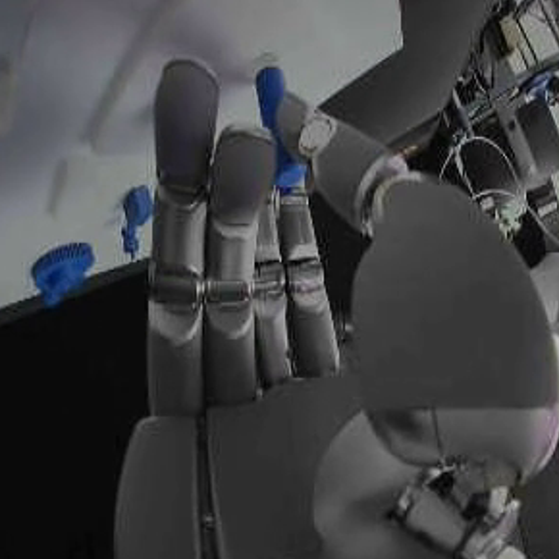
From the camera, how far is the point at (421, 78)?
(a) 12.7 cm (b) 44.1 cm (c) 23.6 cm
c
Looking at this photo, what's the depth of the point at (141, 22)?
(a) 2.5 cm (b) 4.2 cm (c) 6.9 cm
c
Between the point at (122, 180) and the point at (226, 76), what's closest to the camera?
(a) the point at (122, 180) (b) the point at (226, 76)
b
